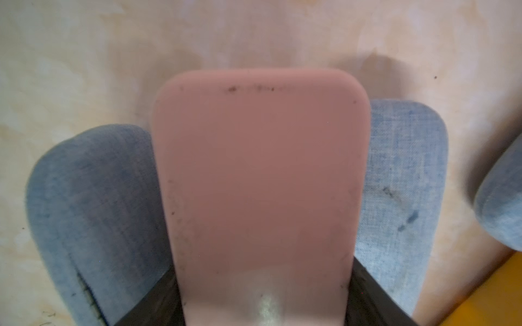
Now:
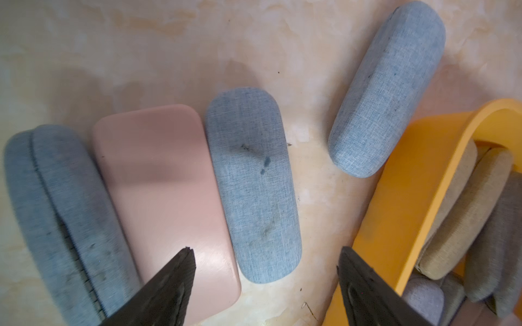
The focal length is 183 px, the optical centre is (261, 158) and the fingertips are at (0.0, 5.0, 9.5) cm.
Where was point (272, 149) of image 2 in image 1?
[426, 201]
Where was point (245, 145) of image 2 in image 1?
[390, 189]
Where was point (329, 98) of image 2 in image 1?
[494, 125]
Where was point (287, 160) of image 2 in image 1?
[437, 218]
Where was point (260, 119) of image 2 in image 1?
[422, 155]
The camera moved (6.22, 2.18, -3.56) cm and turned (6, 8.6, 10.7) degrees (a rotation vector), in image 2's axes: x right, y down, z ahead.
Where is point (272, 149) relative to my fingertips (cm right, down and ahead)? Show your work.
In image 1: (426, 201)
Lens distortion: small
With the camera's turn undone = (426, 201) rotated by (-6, -8.6, -10.7) degrees = (391, 189)
Shift in x = 391 − 272 = 119 px
Pixels from centre = 391 − 261 = 130 px
Depth = (focal length × move right − pixels from centre × move ahead) ÷ shift = (183 × 6.22 − 130 × (-3.56)) ÷ 119 = (1138.26 − (-462.8)) ÷ 119 = 1601.06 ÷ 119 = 13.5 cm
Right of the camera = (x − centre x) × depth ÷ focal length = (272 − 261) × 13.5 ÷ 183 = 0.8 cm
Down from the camera = (y − centre y) × depth ÷ focal length = (149 − 158) × 13.5 ÷ 183 = -0.7 cm
From the fingertips = (right, down, depth) − fingertips = (0.8, -0.7, 13.5) − (0.0, 5.0, 9.5) = (0.8, -5.7, 4.0) cm
If I closed now, would that point be between the fingertips? no
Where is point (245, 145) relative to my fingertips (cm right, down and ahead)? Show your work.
In image 1: (390, 189)
Lens distortion: small
With the camera's turn undone = (390, 189) rotated by (-6, -8.6, -10.7) degrees = (359, 185)
Shift in x = 359 − 245 = 114 px
Pixels from centre = 359 − 261 = 98 px
Depth = (focal length × move right − pixels from centre × move ahead) ÷ shift = (183 × 6.22 − 98 × (-3.56)) ÷ 114 = (1138.26 − (-348.88)) ÷ 114 = 1487.14 ÷ 114 = 13.0 cm
Right of the camera = (x − centre x) × depth ÷ focal length = (245 − 261) × 13.0 ÷ 183 = -1.1 cm
Down from the camera = (y − centre y) × depth ÷ focal length = (145 − 158) × 13.0 ÷ 183 = -0.9 cm
From the fingertips = (right, down, depth) − fingertips = (-1.1, -0.9, 13.0) − (0.0, 5.0, 9.5) = (-1.1, -5.9, 3.5) cm
If I closed now, would that point be between the fingertips? no
